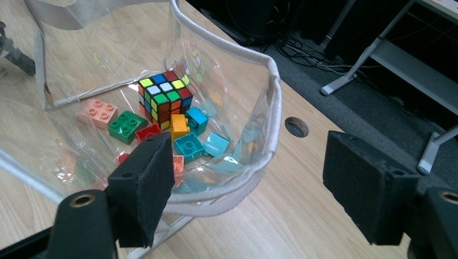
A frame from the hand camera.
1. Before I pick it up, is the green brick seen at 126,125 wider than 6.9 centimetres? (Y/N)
N
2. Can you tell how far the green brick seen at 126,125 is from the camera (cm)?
32.1 centimetres
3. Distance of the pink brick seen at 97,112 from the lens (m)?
0.320 metres
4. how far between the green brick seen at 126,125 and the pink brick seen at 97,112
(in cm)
4.4 centimetres
